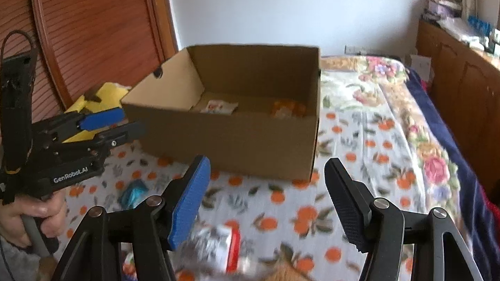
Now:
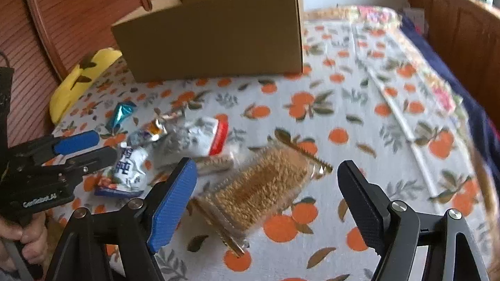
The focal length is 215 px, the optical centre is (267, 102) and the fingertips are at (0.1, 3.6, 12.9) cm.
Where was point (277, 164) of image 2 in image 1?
out of view
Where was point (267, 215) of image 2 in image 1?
out of view
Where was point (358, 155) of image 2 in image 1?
[345, 273]
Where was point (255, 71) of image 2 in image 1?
[266, 174]
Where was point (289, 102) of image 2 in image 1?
[294, 216]
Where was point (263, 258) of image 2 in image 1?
out of view
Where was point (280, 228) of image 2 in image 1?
out of view
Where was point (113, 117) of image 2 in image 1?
[126, 194]
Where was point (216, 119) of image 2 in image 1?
[229, 228]
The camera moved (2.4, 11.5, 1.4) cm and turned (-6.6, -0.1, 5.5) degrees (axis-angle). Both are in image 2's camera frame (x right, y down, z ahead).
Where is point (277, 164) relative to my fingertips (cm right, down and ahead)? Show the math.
Same point in image 1: out of view, so can't triangulate
Depth ≈ 16.9 cm
Right of the camera ≈ 0.9 cm
Down from the camera ≈ 5.0 cm
Offset = (right, down, depth) - fingertips = (0.9, 5.0, 16.9) - (0.1, 3.6, 12.9) = (0.8, 1.4, 4.0) cm
Is that point where the fingertips would close? no
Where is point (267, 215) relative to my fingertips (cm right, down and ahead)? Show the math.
Same point in image 1: out of view, so can't triangulate
Depth ≈ 14.1 cm
Right of the camera ≈ 0.1 cm
Down from the camera ≈ 8.2 cm
Offset = (right, down, depth) - fingertips = (0.1, 8.2, 14.1) - (0.1, 3.6, 12.9) = (0.0, 4.6, 1.2) cm
Is that point where the fingertips would close? no
